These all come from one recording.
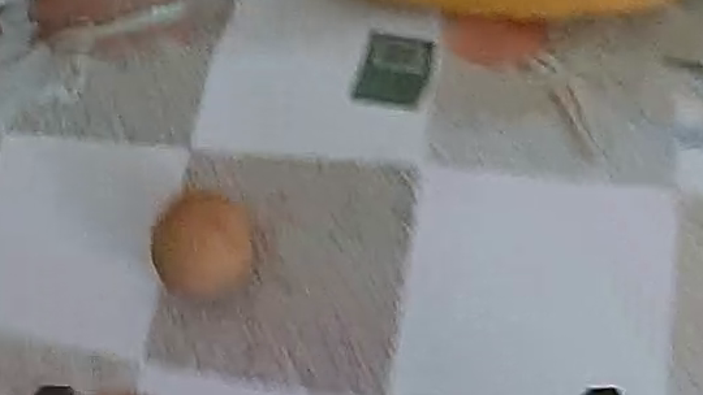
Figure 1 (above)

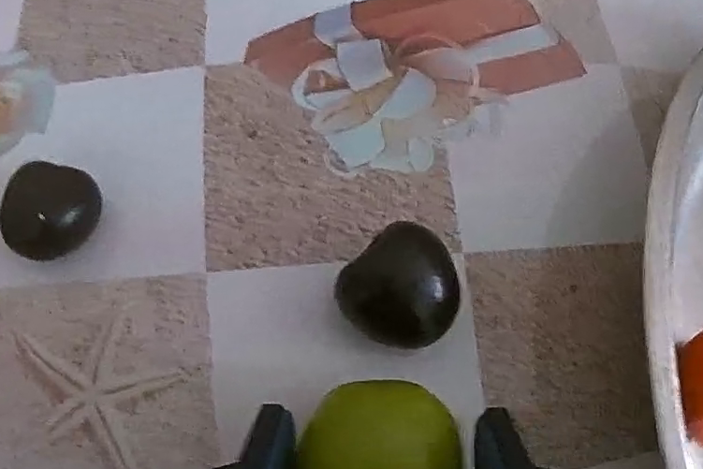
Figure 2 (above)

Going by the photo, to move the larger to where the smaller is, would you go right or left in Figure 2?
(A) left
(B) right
A
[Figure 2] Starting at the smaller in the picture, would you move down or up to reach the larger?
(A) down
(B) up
A
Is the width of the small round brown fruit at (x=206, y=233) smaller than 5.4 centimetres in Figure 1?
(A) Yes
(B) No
A
